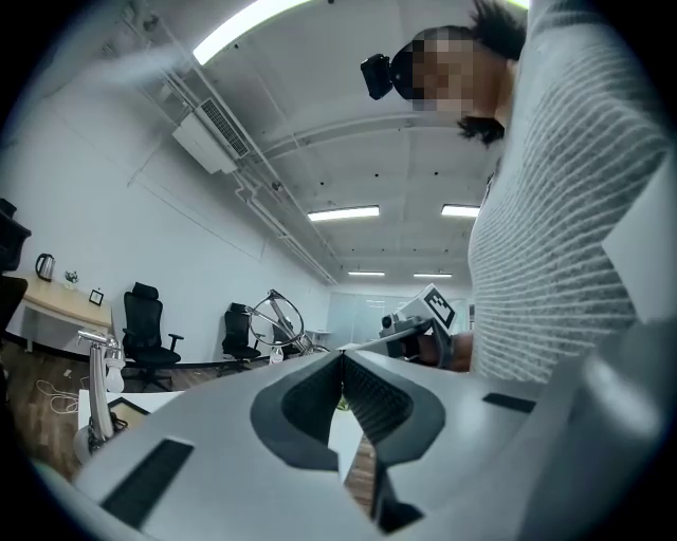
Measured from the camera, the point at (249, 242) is 9.0 feet away.
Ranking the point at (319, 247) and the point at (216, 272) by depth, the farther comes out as the point at (319, 247).
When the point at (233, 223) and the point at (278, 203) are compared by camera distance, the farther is the point at (278, 203).
